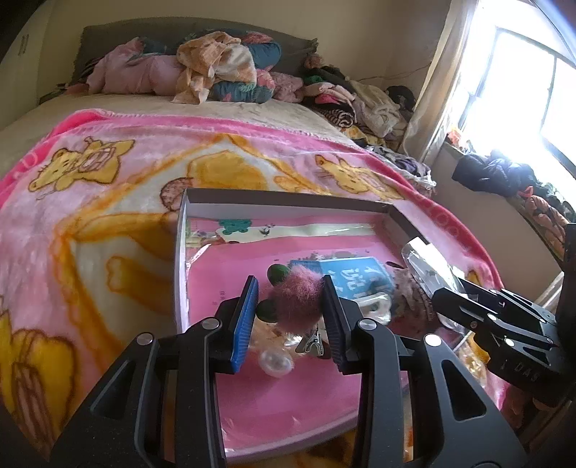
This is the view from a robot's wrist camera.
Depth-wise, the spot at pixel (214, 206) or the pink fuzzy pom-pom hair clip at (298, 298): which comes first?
the pink fuzzy pom-pom hair clip at (298, 298)

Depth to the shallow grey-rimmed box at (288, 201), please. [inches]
roughly 10.4 in

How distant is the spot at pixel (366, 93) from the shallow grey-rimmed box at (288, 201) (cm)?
roughly 176.9 cm

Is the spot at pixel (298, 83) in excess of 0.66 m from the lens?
yes

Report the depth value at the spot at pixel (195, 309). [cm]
roughly 15.2 cm

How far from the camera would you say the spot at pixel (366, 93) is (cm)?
roughly 149.8 cm

